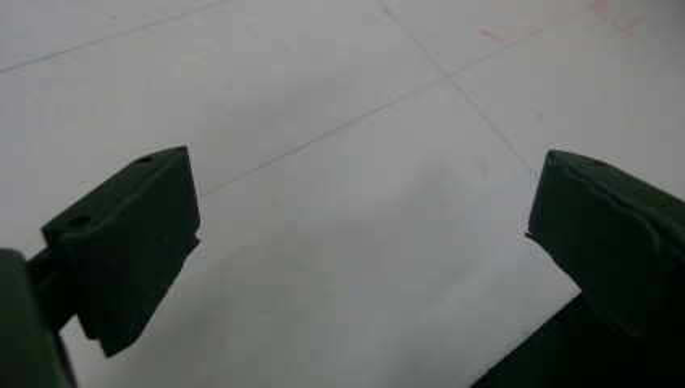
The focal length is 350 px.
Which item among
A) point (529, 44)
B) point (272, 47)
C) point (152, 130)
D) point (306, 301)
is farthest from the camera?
point (529, 44)

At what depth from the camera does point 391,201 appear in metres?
0.140

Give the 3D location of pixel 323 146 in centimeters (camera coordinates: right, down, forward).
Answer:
(-0.8, -2.0, 14.7)

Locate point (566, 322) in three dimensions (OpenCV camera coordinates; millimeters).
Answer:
(82, 47, 127)

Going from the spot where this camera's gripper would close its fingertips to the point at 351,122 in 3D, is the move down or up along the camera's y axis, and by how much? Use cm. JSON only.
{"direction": "up", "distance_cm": 2.7}

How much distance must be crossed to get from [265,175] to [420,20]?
0.122 m

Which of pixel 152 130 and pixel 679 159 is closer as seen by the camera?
pixel 152 130

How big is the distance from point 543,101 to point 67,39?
0.223 metres

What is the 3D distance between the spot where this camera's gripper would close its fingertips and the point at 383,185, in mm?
37

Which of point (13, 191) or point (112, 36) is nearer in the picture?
point (13, 191)

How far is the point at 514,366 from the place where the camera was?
11.9cm

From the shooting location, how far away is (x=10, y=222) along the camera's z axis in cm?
11.9

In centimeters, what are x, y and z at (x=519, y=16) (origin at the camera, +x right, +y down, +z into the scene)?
(10.0, -10.0, 19.7)

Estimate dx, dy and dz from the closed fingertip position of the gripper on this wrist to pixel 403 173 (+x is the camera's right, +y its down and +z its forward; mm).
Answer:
(20, -4, 39)

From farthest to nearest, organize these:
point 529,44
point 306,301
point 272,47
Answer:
1. point 529,44
2. point 272,47
3. point 306,301

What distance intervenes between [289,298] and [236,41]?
0.400ft

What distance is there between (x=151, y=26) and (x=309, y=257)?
13.3cm

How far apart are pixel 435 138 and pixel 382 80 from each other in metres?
0.038

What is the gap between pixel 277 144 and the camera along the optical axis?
145mm

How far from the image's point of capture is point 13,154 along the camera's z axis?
0.423 feet

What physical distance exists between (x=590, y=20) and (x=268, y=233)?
0.718 ft

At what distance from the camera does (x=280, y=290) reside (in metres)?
0.121

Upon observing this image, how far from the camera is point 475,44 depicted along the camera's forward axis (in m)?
0.184

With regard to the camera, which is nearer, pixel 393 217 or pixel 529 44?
pixel 393 217

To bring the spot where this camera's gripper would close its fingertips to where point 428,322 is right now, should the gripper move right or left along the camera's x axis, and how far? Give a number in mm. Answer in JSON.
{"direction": "right", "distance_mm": 26}

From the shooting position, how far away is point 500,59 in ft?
0.594

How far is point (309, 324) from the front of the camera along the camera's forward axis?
4.64 inches
